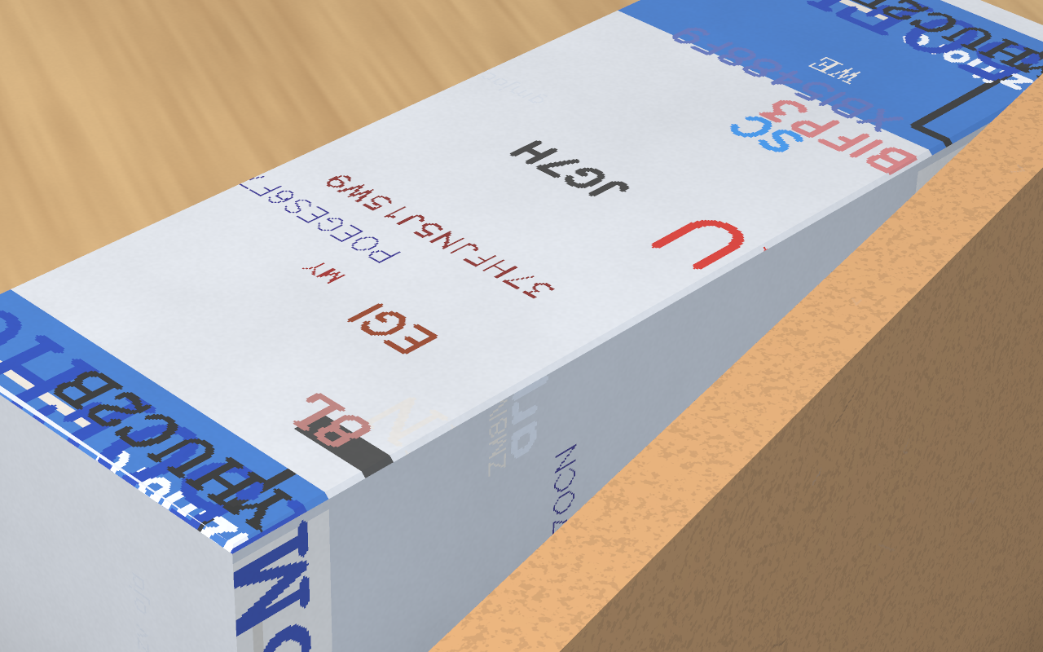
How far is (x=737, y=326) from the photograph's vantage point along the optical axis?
0.428 meters

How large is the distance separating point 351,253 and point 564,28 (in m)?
0.225

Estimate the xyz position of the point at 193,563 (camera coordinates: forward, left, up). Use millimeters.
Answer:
(365, 45, -33)

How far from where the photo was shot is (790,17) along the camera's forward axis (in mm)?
492

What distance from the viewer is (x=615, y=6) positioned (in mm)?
644

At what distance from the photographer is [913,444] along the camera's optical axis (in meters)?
0.333

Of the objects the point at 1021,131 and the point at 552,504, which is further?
the point at 552,504

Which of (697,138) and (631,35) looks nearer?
(697,138)

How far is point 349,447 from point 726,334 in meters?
0.078

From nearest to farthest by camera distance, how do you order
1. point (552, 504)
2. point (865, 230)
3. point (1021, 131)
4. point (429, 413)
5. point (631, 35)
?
point (1021, 131)
point (429, 413)
point (552, 504)
point (865, 230)
point (631, 35)

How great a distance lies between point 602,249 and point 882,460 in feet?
0.348

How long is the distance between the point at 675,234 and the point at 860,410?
0.389 feet

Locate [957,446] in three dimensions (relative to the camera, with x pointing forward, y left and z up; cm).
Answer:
(34.9, -5.8, -1.6)

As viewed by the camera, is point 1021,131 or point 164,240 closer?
point 1021,131

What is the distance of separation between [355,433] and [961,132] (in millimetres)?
136

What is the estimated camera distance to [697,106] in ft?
1.518

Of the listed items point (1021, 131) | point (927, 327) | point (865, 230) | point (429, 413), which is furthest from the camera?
point (865, 230)

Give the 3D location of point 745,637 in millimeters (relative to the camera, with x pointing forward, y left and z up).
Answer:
(304, -26, -36)

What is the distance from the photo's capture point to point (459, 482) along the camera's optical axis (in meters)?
0.389

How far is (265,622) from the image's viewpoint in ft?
1.208

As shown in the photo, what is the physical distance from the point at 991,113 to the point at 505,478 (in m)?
0.123

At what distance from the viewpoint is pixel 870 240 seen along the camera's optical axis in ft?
1.068

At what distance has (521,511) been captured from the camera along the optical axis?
404 millimetres
